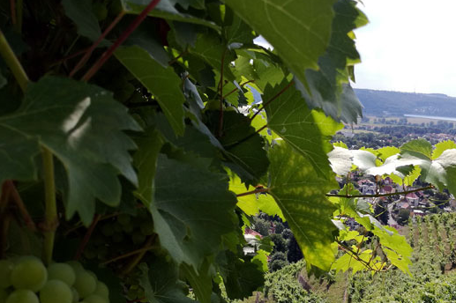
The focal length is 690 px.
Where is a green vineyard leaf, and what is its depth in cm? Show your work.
Pixel: (303, 203)
Edge pixels: (281, 144), (328, 268)
Span in pixels = √((328 − 281)² + (268 − 144)²) = 133 px
Physical span ≈ 14.2 cm
Depth = focal length × physical span ÷ span in pixels = 690 × 14.2 ÷ 133 = 73.7 cm
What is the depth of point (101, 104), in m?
0.373
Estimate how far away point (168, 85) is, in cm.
47.1
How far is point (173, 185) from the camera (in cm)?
48.8
